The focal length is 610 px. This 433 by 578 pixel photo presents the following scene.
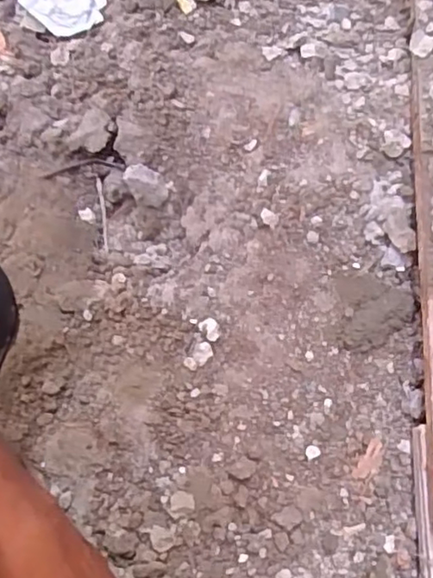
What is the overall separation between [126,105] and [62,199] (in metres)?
0.145

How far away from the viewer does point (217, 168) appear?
74.9 centimetres

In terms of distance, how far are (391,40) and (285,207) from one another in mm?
272

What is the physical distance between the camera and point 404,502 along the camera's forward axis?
0.581m

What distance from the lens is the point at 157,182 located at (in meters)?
0.787

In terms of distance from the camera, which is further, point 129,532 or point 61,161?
point 61,161

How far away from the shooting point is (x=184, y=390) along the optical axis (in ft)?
2.144

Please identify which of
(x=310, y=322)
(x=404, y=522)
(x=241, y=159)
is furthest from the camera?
(x=241, y=159)

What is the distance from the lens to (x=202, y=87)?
792 mm

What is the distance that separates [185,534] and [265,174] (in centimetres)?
40.0

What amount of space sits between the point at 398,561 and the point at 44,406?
391 millimetres

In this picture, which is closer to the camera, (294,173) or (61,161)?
(294,173)

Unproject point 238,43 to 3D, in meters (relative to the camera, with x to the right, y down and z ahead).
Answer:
(0.032, -0.317, 0.807)

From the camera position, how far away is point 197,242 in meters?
0.722

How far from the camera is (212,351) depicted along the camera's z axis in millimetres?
661

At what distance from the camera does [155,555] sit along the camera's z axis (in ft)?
1.911

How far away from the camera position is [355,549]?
22.15 inches

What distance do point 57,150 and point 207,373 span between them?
347 mm

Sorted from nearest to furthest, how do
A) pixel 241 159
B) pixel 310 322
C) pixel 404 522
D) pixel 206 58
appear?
1. pixel 404 522
2. pixel 310 322
3. pixel 241 159
4. pixel 206 58

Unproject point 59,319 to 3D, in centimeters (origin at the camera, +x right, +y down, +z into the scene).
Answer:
(-17.0, 3.4, 70.2)

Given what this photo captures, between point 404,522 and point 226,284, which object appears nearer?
point 404,522

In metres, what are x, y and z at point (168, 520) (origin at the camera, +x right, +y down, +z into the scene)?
(-0.045, 0.229, 0.607)

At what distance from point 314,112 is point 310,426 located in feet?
1.219
